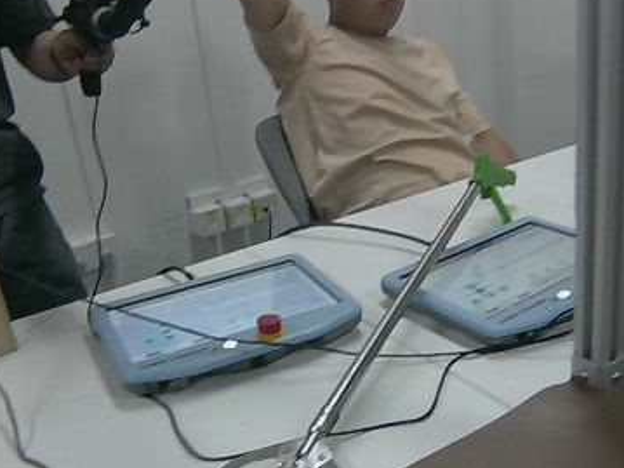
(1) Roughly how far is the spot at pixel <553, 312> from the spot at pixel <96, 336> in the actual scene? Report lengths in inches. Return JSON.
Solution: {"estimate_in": 24.0}
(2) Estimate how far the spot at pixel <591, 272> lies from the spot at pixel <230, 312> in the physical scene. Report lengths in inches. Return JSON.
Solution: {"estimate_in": 21.2}
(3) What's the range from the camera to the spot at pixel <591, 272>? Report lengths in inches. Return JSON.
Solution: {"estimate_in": 25.9}
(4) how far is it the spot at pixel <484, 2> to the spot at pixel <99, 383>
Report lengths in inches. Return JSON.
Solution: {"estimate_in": 75.5}
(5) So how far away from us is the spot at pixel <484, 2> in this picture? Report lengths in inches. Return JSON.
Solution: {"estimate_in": 98.5}
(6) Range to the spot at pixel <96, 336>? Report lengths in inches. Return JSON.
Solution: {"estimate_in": 43.9}
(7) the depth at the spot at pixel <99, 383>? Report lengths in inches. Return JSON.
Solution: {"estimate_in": 39.8}
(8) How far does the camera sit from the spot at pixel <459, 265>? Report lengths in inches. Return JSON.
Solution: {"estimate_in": 45.5}
